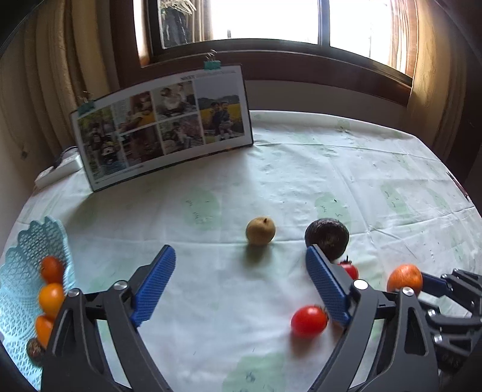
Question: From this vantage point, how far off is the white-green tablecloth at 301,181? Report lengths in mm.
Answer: 237 millimetres, roughly.

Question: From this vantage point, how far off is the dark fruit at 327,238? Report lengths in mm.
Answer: 147 millimetres, roughly.

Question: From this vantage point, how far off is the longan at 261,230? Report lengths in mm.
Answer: 160 millimetres, roughly.

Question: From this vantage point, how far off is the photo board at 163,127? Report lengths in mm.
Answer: 248 millimetres, roughly.

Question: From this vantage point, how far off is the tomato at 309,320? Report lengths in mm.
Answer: 101 millimetres, roughly.

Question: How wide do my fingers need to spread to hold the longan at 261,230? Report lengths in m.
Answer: My estimate is 0.028 metres.

